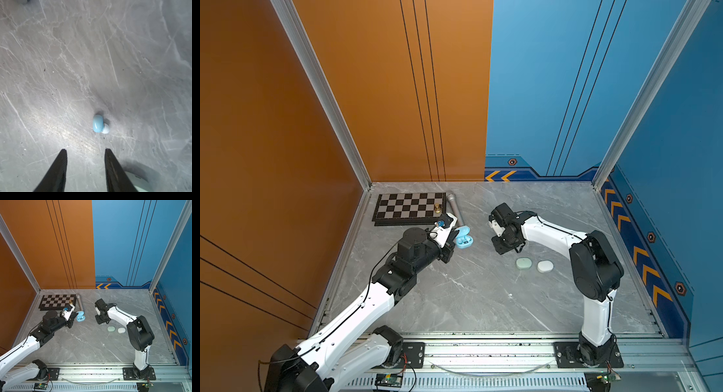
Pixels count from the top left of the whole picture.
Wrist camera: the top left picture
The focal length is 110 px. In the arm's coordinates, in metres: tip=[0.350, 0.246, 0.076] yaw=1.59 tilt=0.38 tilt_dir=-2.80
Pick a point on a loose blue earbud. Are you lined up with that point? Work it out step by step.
Loose blue earbud: pixel (98, 123)
Spot straight below the gripper: (89, 126)
Offset right in the picture ≈ 0.012 m
Offset up in the picture ≈ 0.010 m
Picture right, in the arm's axes = (cos(yaw), sin(yaw)) = (cos(1.59), sin(1.59)) = (-0.019, 1.000)
Picture up, in the arm's axes = (-sin(yaw), cos(yaw)) = (-1.000, -0.019)
Move = offset right × picture right + offset up × picture up = 0.012 × (-0.019, 1.000) + 0.010 × (-1.000, -0.019) = (-0.010, 0.012) m
Target = tip + move = (0.350, 0.246) + (-0.010, 0.012) = (0.340, 0.258) m
Distance to move = √((-0.010)² + 0.012²) = 0.016 m
Lined up (within 0.02 m)? 0.016 < 0.02, so yes
